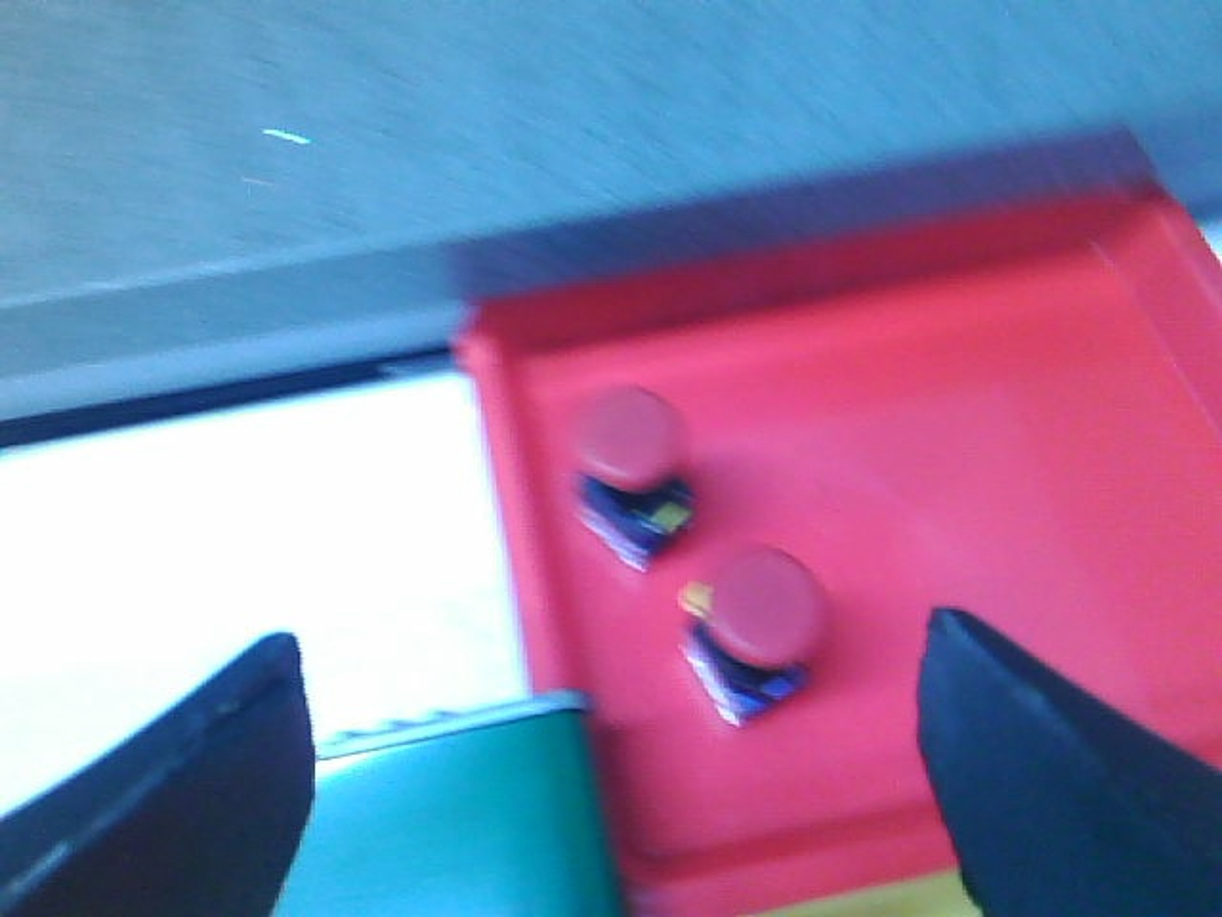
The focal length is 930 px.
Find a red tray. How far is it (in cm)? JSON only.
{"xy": [965, 409], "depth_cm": 41.7}
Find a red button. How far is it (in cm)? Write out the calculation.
Location: (631, 434)
Endpoints: (581, 414), (679, 463)
Size in pixels = √((679 − 581)² + (463 − 414)²) = 110 px
True size ≈ 3.8 cm
Depth = focal length × true size / size in pixels = 930 × 3.8 / 110 = 32.1 cm
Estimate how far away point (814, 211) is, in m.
0.376
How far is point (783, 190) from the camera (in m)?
0.362
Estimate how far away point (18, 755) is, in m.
0.353
